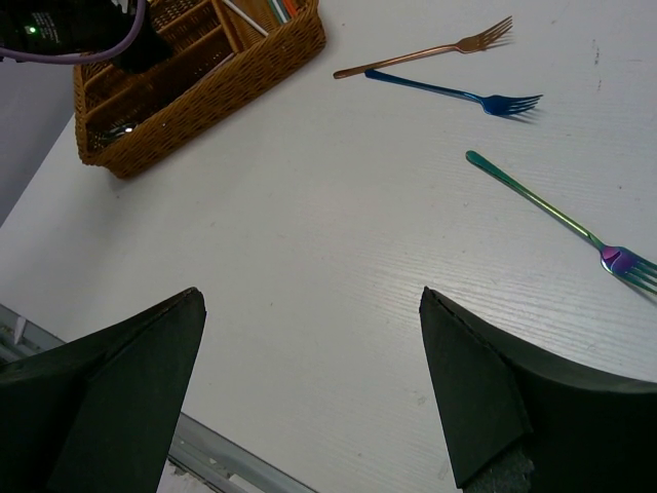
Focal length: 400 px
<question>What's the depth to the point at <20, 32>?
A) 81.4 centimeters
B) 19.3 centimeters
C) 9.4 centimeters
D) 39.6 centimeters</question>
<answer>D</answer>
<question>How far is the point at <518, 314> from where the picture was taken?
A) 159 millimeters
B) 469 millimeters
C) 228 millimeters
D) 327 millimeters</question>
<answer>D</answer>
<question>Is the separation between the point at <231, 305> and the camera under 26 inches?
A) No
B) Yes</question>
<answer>B</answer>
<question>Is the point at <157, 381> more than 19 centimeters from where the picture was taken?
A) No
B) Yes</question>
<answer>A</answer>
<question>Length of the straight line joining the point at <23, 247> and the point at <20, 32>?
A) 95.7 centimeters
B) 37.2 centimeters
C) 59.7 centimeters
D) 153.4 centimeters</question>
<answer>B</answer>
